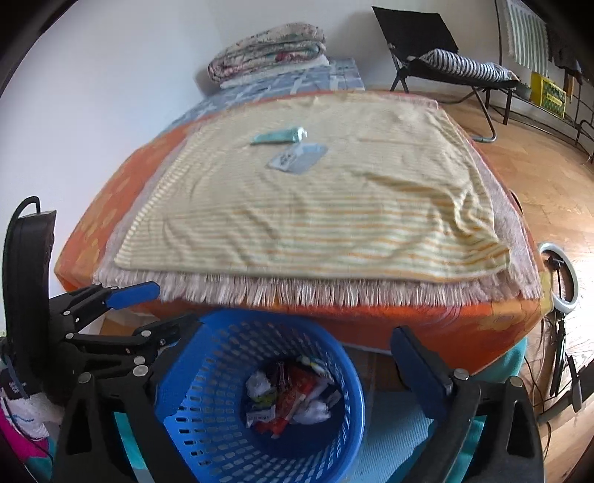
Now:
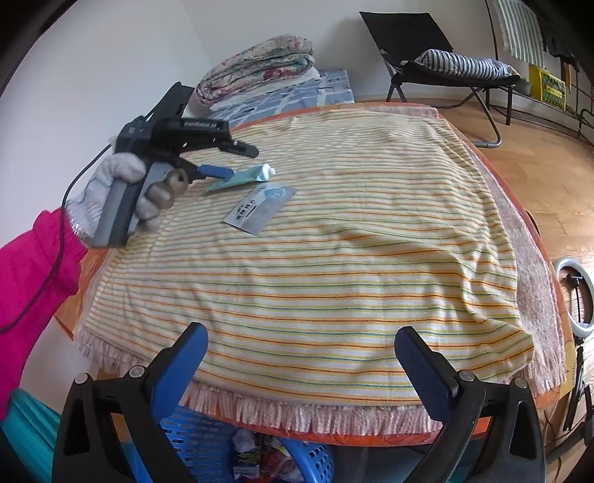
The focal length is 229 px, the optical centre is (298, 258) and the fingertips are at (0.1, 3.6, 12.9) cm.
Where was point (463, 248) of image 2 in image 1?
[453, 191]
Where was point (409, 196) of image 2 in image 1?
[414, 159]
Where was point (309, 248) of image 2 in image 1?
[344, 183]
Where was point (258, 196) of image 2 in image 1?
[297, 150]
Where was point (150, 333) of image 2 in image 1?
[202, 250]
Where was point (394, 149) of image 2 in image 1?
[402, 127]
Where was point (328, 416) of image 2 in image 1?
[371, 290]
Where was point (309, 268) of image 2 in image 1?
[347, 195]
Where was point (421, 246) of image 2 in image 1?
[424, 186]
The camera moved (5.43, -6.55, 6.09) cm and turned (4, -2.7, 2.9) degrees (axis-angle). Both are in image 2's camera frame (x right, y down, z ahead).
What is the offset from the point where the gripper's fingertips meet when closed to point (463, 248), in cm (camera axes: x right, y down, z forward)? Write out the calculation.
Same point in image 1: (453, 191)
Lens distortion: too large to triangulate
Depth ≈ 15.3 cm
Right of the camera ≈ 13.6 cm
Down from the camera ≈ -0.9 cm
Offset = (right, down, depth) - fingertips = (13.6, -0.9, 15.3) - (0.1, 3.6, 12.9) = (13.5, -4.5, 2.4) cm
Between the fingers? no
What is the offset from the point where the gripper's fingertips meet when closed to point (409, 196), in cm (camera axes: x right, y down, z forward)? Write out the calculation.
Same point in image 1: (414, 159)
Lens distortion: too large to triangulate
Depth ≈ 21.3 cm
Right of the camera ≈ 11.6 cm
Down from the camera ≈ -6.5 cm
Offset = (right, down, depth) - fingertips = (11.6, -6.5, 21.3) - (0.1, 3.6, 12.9) = (11.5, -10.1, 8.4) cm
Between the fingers? no
